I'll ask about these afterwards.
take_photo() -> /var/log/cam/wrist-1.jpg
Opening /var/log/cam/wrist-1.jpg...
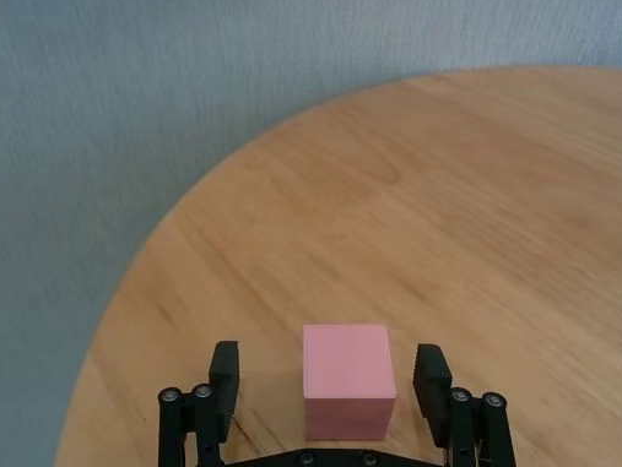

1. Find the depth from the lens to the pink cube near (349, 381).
~16.0 centimeters.
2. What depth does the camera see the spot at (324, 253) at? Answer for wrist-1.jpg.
~25.1 centimeters.
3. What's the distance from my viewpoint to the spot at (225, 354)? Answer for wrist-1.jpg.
~17.0 centimeters.
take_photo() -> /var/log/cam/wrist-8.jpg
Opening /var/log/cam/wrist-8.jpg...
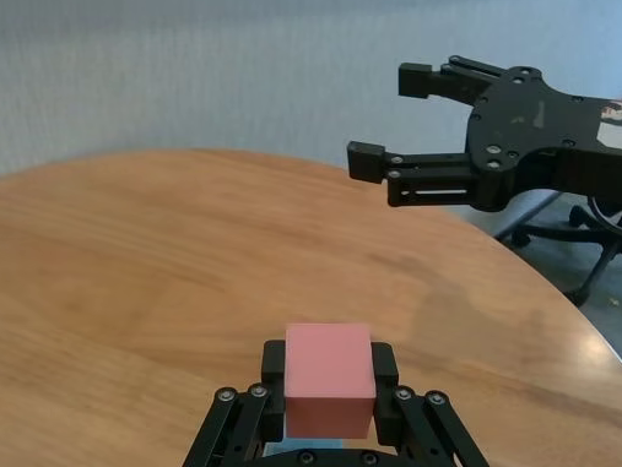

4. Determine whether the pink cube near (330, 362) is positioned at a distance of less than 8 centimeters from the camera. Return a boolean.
False
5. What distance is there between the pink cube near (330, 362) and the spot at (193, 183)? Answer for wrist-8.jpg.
~34.8 centimeters.
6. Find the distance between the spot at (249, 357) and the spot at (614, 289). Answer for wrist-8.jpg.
~187.1 centimeters.
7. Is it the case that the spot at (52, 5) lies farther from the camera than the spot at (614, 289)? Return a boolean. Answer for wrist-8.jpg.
False
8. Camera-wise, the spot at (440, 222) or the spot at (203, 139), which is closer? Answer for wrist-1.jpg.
The spot at (440, 222).
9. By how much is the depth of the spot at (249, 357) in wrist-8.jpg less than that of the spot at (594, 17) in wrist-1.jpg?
10.7 centimeters.
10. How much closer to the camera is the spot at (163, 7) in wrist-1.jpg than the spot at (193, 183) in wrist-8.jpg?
12.0 centimeters.
